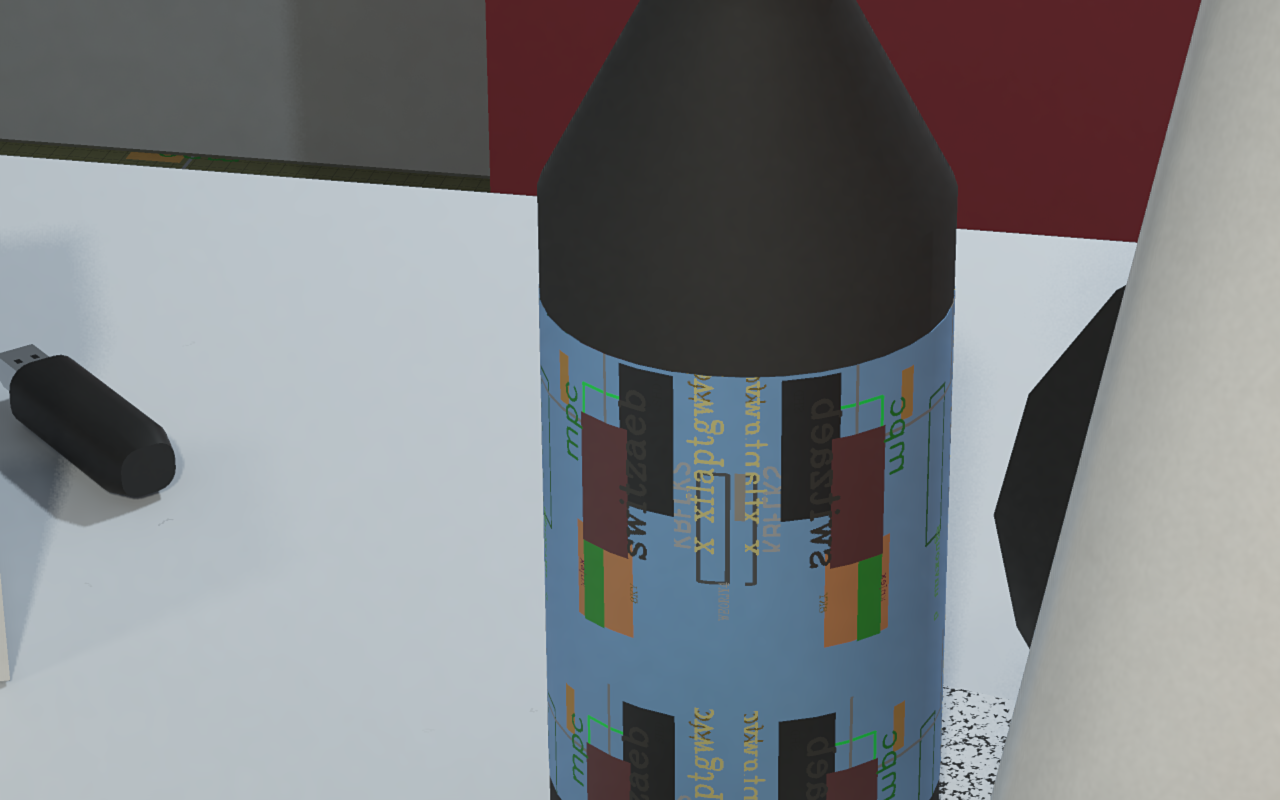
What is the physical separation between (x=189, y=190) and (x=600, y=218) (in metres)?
0.315

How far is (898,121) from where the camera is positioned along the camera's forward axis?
543 mm

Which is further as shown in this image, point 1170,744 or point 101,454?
point 101,454

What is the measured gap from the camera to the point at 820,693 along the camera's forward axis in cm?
56.2

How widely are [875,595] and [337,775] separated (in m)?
0.111

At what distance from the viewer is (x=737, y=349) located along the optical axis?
536mm

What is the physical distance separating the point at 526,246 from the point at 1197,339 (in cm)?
49.7

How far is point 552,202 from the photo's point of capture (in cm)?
54.9

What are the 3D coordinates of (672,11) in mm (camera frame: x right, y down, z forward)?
(4, -54, 536)

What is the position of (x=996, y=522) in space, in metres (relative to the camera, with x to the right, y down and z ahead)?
(0.035, 0.012, 0.385)

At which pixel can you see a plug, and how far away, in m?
(87, 422), 0.713 m

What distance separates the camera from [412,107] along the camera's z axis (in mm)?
2695

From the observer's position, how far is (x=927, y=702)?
580 mm

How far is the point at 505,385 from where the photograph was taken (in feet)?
2.472

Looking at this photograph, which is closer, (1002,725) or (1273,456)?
(1273,456)

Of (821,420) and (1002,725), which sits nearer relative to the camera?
(821,420)

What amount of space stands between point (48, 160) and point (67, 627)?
20.9 centimetres

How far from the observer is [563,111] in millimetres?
2313
